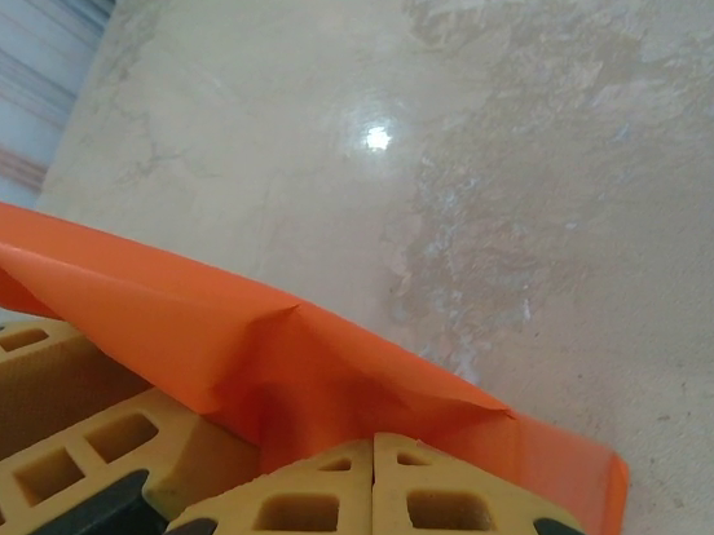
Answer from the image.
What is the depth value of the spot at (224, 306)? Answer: 8.2cm
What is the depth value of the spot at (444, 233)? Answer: 28.2cm
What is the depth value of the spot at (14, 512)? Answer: 7.2cm
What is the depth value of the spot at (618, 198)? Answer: 23.6cm
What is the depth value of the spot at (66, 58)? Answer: 64.6cm
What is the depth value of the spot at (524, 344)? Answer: 23.7cm
